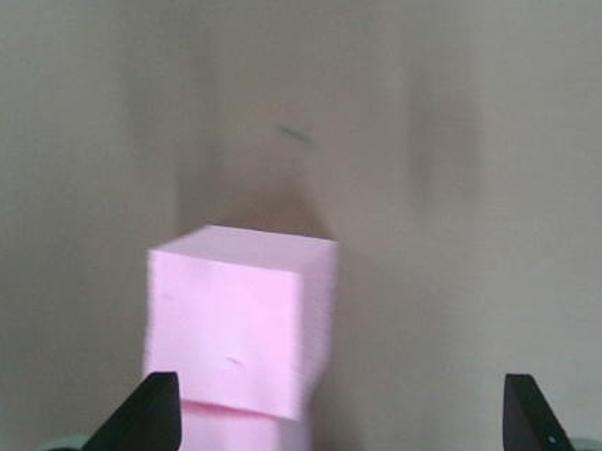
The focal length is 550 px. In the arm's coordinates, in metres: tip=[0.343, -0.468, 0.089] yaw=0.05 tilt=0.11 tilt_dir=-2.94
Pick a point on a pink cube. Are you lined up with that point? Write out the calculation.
Pink cube: pixel (240, 326)
Going straight down, the gripper lands at: (378, 304)
Gap right in the image ≈ -0.047 m
Gap up in the image ≈ 0.008 m, after correcting for the viewing angle (in raw pixels, the point is below the landing spot)
Image right, in the arm's axes = (cos(yaw), sin(yaw)) = (cos(0.05), sin(0.05)) = (0.999, 0.050)
Image up, in the arm's axes = (-sin(yaw), cos(yaw)) = (-0.050, 0.999)
Move = gap right × image right + gap up × image up = -0.047 × (0.999, 0.050) + 0.008 × (-0.050, 0.999) = (-0.047, 0.006) m
Goal = tip + move = (0.343, -0.468) + (-0.047, 0.006) = (0.296, -0.462) m
Distance to move = √((-0.047)² + 0.006²) = 0.047 m
Lined up (within 0.02 m)? 0.047 ≥ 0.02, so no
